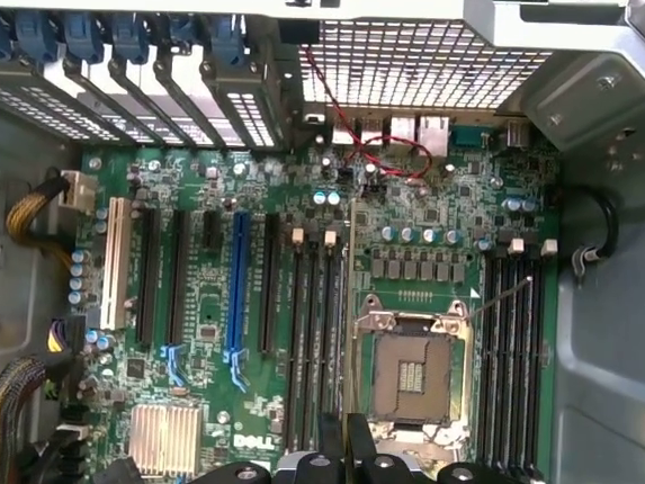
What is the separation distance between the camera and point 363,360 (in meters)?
0.29

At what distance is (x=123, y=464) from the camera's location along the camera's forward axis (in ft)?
0.79

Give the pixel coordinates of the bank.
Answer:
[517, 365]

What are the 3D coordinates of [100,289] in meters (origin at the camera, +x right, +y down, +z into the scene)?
(-0.151, 0.033, 0.294)

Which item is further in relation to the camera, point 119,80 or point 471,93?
point 471,93

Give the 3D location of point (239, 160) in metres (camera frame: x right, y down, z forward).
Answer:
(-0.057, -0.055, 0.301)

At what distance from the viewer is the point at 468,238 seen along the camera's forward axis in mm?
294

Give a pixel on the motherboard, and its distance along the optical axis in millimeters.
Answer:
(229, 433), 286 millimeters

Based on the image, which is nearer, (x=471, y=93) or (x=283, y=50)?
(x=283, y=50)

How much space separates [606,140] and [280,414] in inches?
9.50

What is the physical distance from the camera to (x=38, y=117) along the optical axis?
248 mm

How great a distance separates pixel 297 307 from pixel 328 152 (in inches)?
4.15

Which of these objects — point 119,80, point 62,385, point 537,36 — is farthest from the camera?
point 62,385

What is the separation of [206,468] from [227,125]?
0.22m

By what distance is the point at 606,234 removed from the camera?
248 mm

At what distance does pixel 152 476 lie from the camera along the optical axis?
279 mm

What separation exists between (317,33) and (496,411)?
9.68 inches

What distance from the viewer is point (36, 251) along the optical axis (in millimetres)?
268

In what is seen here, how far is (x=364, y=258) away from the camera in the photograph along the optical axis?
0.29m
